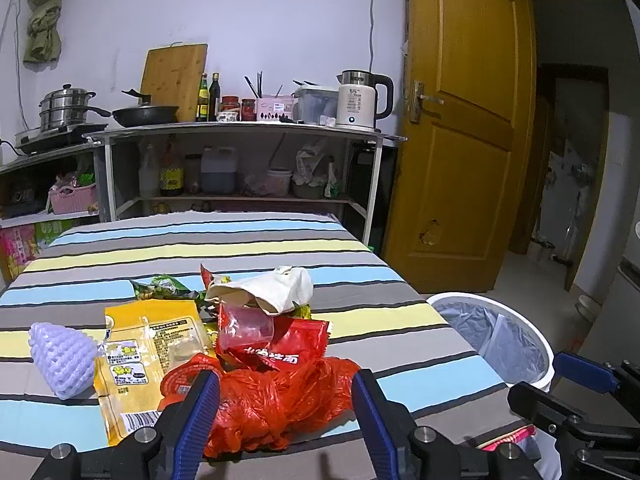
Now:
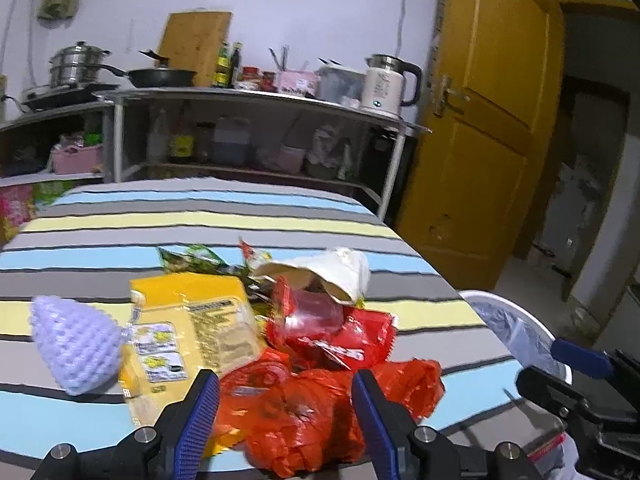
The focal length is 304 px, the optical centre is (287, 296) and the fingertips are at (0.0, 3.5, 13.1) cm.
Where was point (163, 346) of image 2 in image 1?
[129, 358]
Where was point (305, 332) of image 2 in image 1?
[244, 342]
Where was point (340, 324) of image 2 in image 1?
[274, 334]
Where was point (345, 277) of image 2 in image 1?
[275, 292]
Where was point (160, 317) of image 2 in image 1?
[127, 336]
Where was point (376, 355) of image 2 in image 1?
[310, 359]
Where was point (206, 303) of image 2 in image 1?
[165, 323]
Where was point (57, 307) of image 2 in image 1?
[48, 330]
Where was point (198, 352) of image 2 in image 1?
[157, 362]
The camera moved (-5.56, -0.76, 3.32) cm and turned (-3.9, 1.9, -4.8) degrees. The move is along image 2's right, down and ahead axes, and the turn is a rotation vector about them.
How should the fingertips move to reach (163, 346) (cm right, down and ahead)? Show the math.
In image 1: (129, 358)
Lens distortion: too large to triangulate
Depth ~ 17.2 cm
Right of the camera ~ -7.6 cm
Down from the camera ~ 3.0 cm
From the fingertips = (right, down, depth) - fingertips = (-7.6, 3.0, 17.2) - (0.0, 3.5, 13.1) = (-7.6, -0.5, 4.1) cm
Would the fingertips close on that exact spot? no
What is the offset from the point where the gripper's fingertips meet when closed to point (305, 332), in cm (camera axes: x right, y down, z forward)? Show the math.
In image 1: (244, 342)
Lens distortion: small
With the camera's turn undone = (244, 342) rotated by (3.9, -1.9, 4.8) degrees = (231, 317)
Disparity in x = 231 - 305 = -74 px
Pixels from centre = 231 - 287 = -56 px
Depth = (focal length * move right - pixels from centre * move ahead) / disparity = (304 * (-5.56) - (-56) * 3.32) / (-74) = (-1690.24 - (-185.92)) / (-74) = -1504.32 / (-74) = 20.3 cm
Right of the camera = (x - centre x) * depth / focal length = (305 - 287) * 20.3 / 304 = 1.2 cm
Down from the camera = (y - centre y) * depth / focal length = (332 - 296) * 20.3 / 304 = 2.4 cm
From the fingertips = (right, down, depth) - fingertips = (1.2, 2.4, 20.3) - (0.0, 3.5, 13.1) = (1.2, -1.1, 7.2) cm
Would the fingertips close on that exact spot? no
